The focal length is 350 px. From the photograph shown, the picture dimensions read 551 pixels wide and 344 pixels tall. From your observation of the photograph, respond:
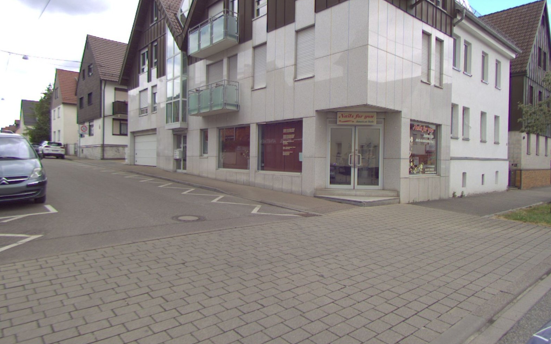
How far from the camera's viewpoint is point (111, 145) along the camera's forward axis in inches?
1253

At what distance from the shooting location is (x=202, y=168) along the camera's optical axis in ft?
56.7

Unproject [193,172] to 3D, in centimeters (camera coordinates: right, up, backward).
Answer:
(-434, -2, -1804)

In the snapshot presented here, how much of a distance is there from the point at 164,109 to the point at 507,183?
19.7 meters

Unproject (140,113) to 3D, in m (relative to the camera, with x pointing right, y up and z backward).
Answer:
(-9.51, 3.95, -23.94)

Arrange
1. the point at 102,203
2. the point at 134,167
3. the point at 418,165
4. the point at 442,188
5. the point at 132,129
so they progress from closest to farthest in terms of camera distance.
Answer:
the point at 102,203 < the point at 418,165 < the point at 442,188 < the point at 134,167 < the point at 132,129

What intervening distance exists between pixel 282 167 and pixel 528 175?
1709cm

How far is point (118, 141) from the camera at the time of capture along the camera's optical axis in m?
32.3

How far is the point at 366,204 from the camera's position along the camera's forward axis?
10281mm

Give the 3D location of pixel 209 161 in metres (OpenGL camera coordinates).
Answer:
(-3.20, 0.51, -16.74)

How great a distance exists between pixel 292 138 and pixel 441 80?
6.11m

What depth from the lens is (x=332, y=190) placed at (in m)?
11.7

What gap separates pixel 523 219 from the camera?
30.6 ft

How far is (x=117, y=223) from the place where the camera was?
6.72m

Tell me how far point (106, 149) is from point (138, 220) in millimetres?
27962

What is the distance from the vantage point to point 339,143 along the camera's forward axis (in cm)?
1779

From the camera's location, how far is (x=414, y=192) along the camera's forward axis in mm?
12081

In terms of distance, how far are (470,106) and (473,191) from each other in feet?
12.0

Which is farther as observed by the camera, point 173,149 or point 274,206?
point 173,149

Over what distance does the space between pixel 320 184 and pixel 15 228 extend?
850cm

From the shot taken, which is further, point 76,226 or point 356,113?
point 356,113

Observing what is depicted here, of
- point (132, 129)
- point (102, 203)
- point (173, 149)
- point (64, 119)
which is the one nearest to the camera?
point (102, 203)

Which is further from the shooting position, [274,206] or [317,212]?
[274,206]
